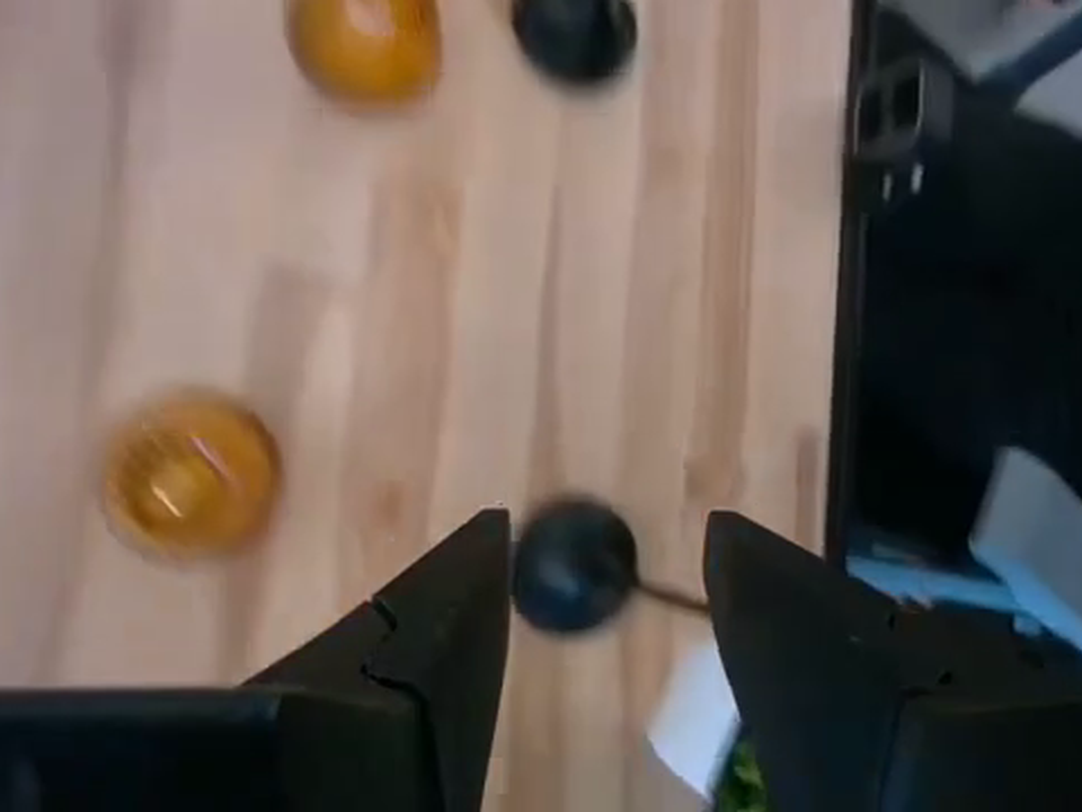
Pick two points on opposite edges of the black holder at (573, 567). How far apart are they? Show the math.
Actual size ≈ 5.7 cm
Edge pixels: (594, 499), (613, 617)
Size in the image = √((613 − 594)² + (617 − 499)²) = 120 px
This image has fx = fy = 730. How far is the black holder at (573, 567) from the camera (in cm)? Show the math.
Distance from the camera = focal length × actual size ÷ size in the image = 730 × 5.7 ÷ 120 = 34.7 cm
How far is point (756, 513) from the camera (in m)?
0.405
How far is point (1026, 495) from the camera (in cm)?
58.1
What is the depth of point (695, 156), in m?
0.396
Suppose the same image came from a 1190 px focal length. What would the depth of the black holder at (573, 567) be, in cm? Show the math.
Distance from the camera = focal length × actual size ÷ size in the image = 1190 × 5.7 ÷ 120 = 56.5 cm
